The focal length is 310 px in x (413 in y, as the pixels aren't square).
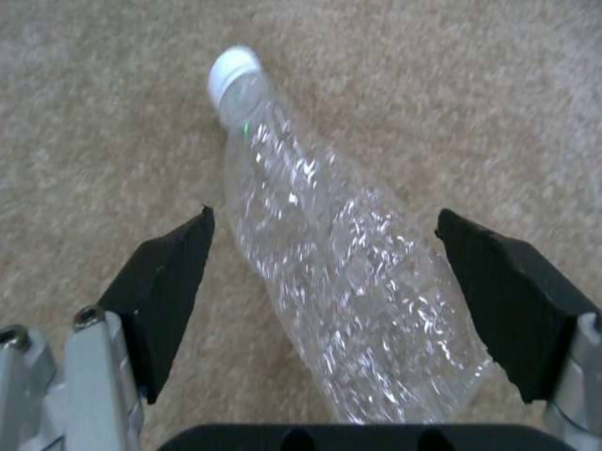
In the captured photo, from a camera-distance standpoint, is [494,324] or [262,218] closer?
[494,324]

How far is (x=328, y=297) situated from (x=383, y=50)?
0.16 meters

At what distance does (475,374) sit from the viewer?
0.497 ft

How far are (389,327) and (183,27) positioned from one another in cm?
23.7

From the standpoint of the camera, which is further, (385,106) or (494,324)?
(385,106)

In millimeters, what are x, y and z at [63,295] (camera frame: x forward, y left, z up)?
(168, 134, -30)

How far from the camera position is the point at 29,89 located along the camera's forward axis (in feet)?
0.73

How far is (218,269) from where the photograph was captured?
17.5 centimetres

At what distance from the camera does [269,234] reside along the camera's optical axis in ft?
0.58

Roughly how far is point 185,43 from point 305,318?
0.634 ft

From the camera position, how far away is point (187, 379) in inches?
6.04

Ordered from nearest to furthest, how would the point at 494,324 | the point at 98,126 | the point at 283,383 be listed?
1. the point at 494,324
2. the point at 283,383
3. the point at 98,126

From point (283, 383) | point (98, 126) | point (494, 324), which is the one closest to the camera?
point (494, 324)

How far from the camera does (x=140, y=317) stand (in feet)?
0.24

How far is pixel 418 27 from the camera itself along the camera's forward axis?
0.816ft

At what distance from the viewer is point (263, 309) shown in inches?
6.58

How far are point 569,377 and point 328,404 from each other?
0.335 ft

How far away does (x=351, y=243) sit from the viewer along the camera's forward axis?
17.1 centimetres

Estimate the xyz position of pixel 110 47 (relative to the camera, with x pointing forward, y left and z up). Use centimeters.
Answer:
(24.1, 15.4, 10.6)

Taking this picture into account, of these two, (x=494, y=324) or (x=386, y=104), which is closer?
(x=494, y=324)

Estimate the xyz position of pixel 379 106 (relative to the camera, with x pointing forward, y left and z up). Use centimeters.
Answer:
(21.9, -5.5, 6.4)

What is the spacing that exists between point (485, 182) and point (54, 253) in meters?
0.27

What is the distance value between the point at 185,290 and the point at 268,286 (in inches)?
2.99
